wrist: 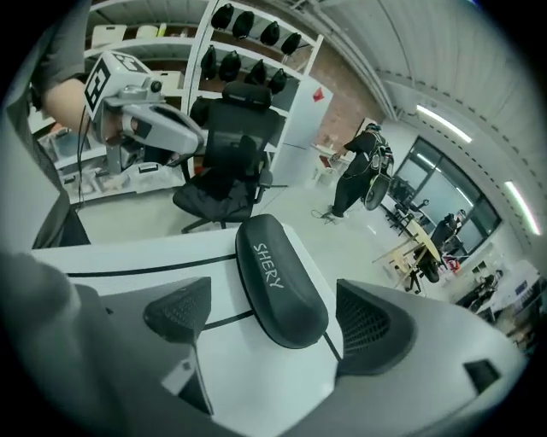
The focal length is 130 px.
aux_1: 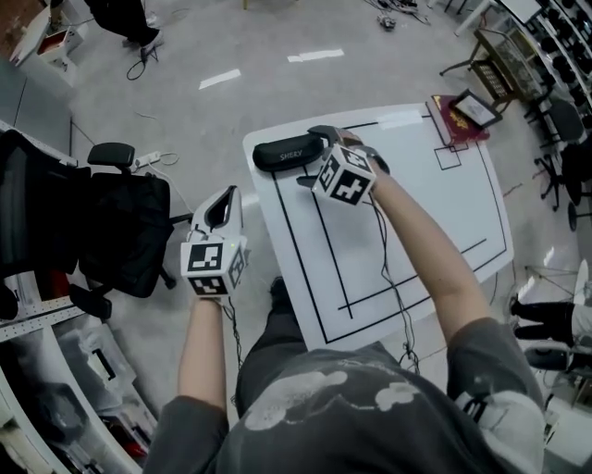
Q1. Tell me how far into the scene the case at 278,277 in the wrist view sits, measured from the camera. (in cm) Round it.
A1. 11

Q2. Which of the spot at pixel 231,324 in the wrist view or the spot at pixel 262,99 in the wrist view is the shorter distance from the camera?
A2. spot at pixel 231,324 in the wrist view

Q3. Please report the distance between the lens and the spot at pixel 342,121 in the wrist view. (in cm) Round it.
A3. 220

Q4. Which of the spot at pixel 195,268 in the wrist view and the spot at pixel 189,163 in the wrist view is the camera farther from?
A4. spot at pixel 189,163 in the wrist view

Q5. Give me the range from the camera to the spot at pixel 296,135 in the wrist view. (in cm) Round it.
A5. 143

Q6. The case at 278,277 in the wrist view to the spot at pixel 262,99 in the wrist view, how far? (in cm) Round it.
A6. 105

